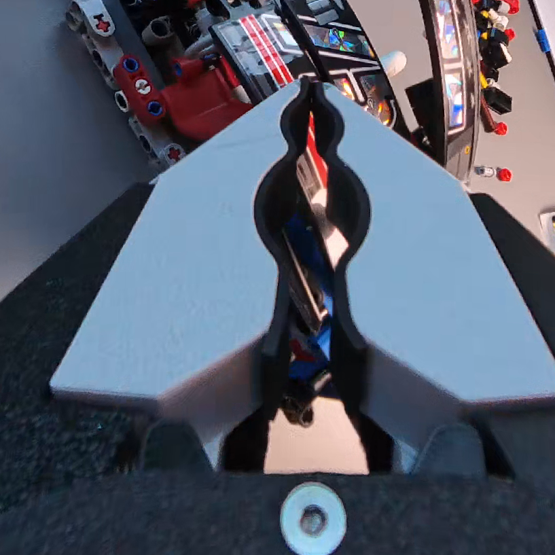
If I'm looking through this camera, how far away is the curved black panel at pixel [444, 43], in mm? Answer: 146 mm.
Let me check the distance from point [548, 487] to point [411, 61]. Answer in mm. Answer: 251 mm.
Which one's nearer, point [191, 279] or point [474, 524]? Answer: Point [474, 524].
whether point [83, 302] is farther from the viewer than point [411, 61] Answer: No.
